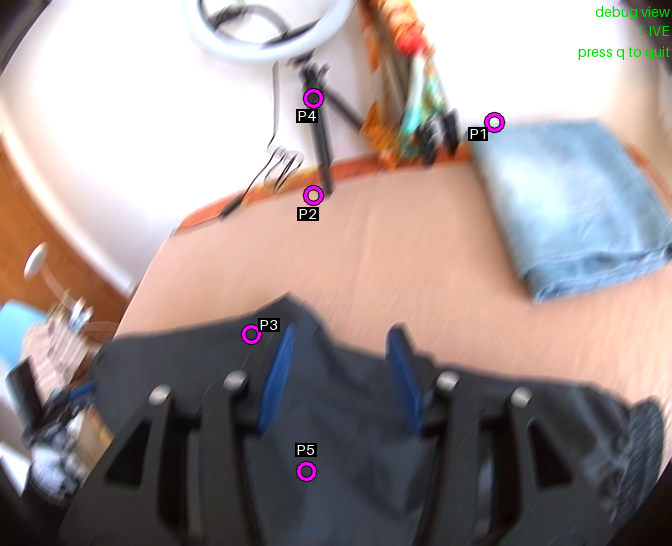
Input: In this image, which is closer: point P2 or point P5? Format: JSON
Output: {"result": "point P5"}
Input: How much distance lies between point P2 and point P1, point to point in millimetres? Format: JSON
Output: {"result_mm": 331}
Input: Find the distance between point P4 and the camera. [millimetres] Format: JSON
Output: {"result_mm": 325}
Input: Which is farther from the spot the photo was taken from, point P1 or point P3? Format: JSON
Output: {"result": "point P1"}
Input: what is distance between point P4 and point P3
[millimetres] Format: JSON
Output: {"result_mm": 332}
